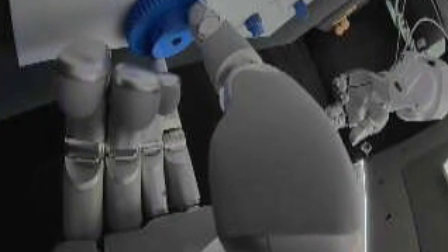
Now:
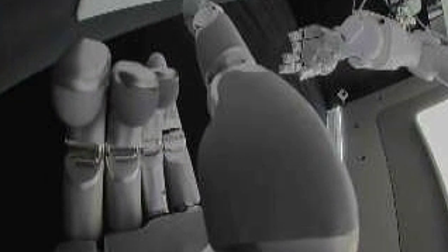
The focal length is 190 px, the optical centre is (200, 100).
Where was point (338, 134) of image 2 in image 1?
[362, 189]
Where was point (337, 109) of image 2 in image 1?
[361, 163]
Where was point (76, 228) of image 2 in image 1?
on the gripper
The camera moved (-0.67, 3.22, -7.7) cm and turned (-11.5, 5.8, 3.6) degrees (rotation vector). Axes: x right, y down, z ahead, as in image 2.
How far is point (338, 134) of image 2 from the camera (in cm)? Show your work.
In image 1: (362, 189)
Lens distortion: too large to triangulate
Depth ≈ 242.9 cm
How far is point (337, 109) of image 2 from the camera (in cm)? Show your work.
In image 1: (361, 163)
Lens distortion: too large to triangulate
Depth ≈ 267.0 cm
